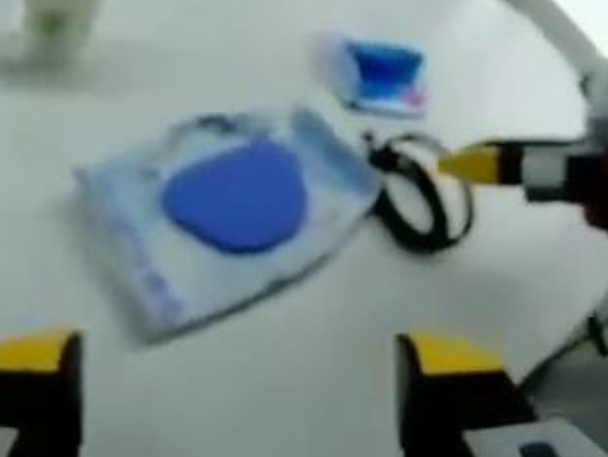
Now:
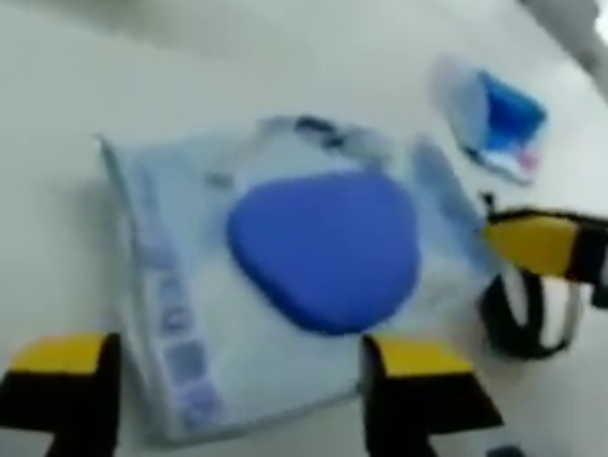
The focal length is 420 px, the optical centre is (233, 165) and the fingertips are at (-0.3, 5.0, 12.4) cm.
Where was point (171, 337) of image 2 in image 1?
[143, 269]
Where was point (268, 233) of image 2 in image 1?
[191, 199]
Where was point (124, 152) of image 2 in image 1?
[87, 170]
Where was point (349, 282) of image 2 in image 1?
[255, 219]
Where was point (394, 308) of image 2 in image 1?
[295, 229]
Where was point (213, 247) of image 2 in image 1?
[155, 215]
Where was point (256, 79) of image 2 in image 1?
[164, 98]
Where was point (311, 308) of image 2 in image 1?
[232, 240]
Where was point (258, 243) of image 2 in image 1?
[185, 206]
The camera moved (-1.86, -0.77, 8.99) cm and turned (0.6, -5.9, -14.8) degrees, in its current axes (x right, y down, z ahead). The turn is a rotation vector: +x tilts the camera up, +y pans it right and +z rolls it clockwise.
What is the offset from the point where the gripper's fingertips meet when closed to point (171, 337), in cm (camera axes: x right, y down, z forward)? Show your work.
Match in image 1: (143, 269)
Lens distortion: too large to triangulate
Estimated depth ≈ 11.8 cm
Right of the camera ≈ -1.8 cm
Down from the camera ≈ 5.2 cm
From the fingertips = (right, down, depth) − fingertips = (-1.8, 5.2, 11.8) − (-0.3, 5.0, 12.4) = (-1.5, 0.2, -0.6) cm
Is that point where the fingertips would close? yes
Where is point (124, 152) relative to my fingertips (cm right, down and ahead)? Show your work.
Match in image 1: (87, 170)
Lens distortion: too large to triangulate
Estimated depth ≈ 13.4 cm
Right of the camera = (x − centre x) × depth / focal length = (124 − 233) × 13.4 / 420 = -3.5 cm
Down from the camera = (y − centre y) × depth / focal length = (152 − 165) × 13.4 / 420 = -0.4 cm
From the fingertips = (right, down, depth) − fingertips = (-3.5, -0.4, 13.4) − (-0.3, 5.0, 12.4) = (-3.2, -5.4, 1.0) cm
Is that point where the fingertips would close? no
